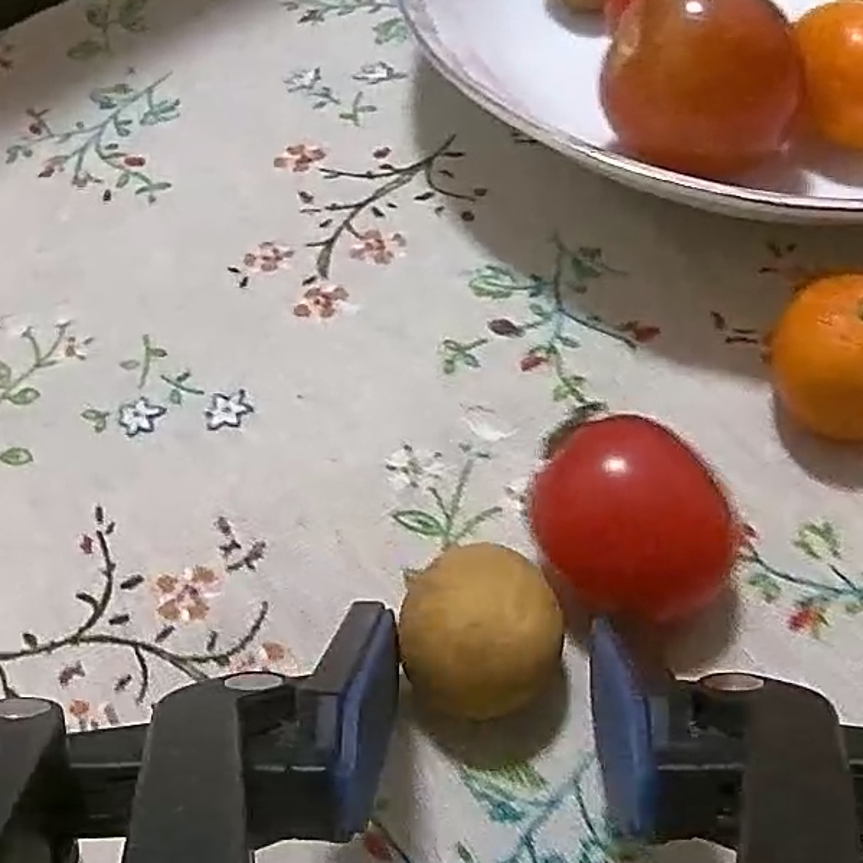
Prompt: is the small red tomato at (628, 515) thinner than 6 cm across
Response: yes

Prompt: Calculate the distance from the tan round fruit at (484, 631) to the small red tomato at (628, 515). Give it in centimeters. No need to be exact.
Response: 3 cm

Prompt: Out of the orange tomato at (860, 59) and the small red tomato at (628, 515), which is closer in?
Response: the small red tomato

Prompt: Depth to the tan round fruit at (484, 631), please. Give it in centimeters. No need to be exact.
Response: 15 cm

